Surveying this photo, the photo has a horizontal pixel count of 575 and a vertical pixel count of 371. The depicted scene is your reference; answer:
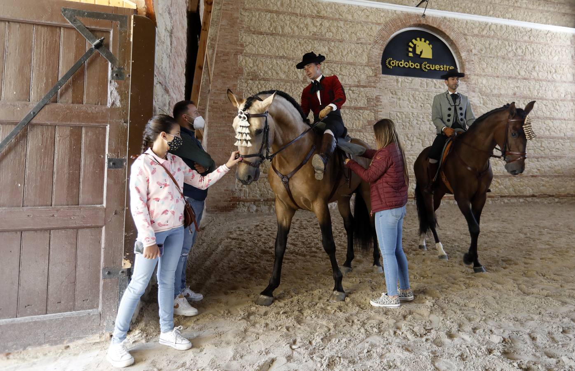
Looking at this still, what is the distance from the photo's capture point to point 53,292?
2221 millimetres

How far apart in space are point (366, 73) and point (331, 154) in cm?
705

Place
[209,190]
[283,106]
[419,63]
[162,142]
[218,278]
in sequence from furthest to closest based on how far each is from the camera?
[419,63] > [209,190] > [218,278] > [283,106] > [162,142]

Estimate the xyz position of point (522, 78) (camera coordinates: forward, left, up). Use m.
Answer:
(10.20, -7.36, 3.35)

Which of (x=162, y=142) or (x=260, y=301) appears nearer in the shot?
(x=162, y=142)

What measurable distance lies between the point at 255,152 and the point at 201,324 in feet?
4.52

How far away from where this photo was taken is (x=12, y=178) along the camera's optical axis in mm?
2131

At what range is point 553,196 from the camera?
1029 cm

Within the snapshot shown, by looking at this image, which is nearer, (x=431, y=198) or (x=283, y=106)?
(x=283, y=106)

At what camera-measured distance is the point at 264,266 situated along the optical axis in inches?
160

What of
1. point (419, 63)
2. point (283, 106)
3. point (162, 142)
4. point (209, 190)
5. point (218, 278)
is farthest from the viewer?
point (419, 63)

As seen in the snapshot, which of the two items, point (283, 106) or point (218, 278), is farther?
point (218, 278)

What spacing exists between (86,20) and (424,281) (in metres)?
3.79

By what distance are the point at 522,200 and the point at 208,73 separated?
9.92 meters

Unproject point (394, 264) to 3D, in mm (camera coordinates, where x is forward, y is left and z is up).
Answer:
(2750, -904, -664)

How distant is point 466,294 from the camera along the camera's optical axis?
310cm

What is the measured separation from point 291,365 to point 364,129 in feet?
26.6

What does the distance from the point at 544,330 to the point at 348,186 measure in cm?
202

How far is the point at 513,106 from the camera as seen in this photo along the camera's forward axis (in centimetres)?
385

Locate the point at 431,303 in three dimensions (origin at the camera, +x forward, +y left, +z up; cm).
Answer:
(283, -125, -103)

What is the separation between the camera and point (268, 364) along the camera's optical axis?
1969 millimetres

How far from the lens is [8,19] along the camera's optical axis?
211 centimetres

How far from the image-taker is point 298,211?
854 cm
